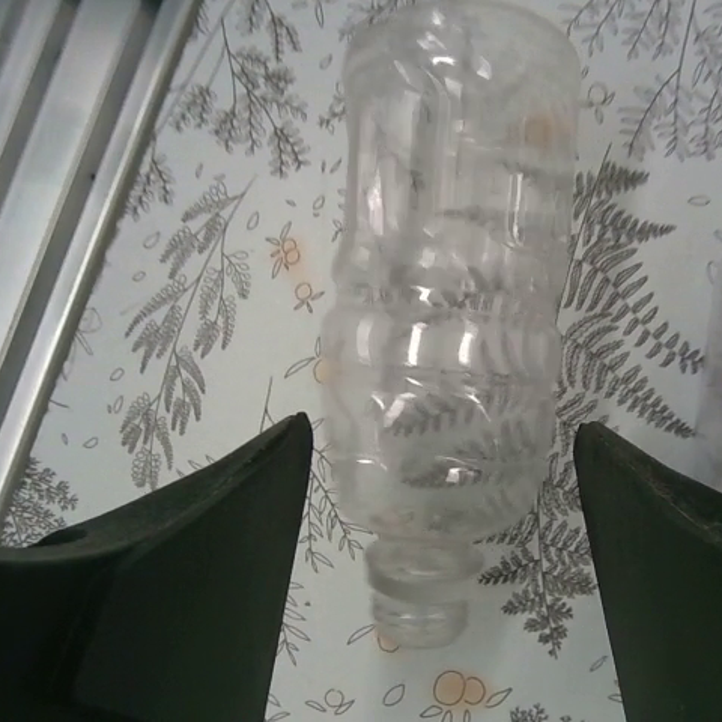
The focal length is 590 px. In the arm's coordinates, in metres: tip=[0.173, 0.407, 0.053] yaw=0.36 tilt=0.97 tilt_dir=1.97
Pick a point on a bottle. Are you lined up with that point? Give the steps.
Bottle: pixel (448, 176)
Where the gripper would land if it went straight down: (451, 431)
Offset right in the picture ≈ 0.000 m
Offset up in the picture ≈ 0.074 m
Picture right, in the arm's axes = (cos(yaw), sin(yaw)) = (cos(0.36), sin(0.36)) = (0.936, 0.352)
Picture up, in the arm's axes = (-sin(yaw), cos(yaw)) = (-0.352, 0.936)
Move = offset right · picture right + offset up · picture up = 0.000 · (0.936, 0.352) + 0.074 · (-0.352, 0.936) = (-0.026, 0.069) m
New position = tip + move = (0.173, 0.407) + (-0.026, 0.069) = (0.147, 0.476) m
Distance to move = √((-0.026)² + 0.069²) = 0.074 m
Lined up (within 0.02 m)? 0.074 ≥ 0.02, so no
